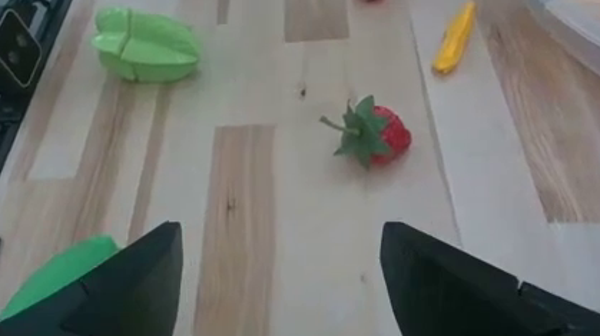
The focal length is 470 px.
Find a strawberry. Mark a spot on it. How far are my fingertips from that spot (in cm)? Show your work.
Where the fingertips would meet: at (283, 241), depth: about 10.9 cm
Strawberry: at (375, 140), depth: about 24.5 cm
Ahead = object depth - fingertip depth = 24.5 - 10.9 = 13.6 cm
Right of the fingertips: about 6.2 cm
Down from the fingertips: about -3.0 cm
Distance = sqrt(ahead^2 + right^2 + down^2) = sqrt(13.6^2 + 6.2^2 + (-3.0)^2) = 15.2 cm
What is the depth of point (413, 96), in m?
0.288
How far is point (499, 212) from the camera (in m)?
0.238
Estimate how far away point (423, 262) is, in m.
0.085
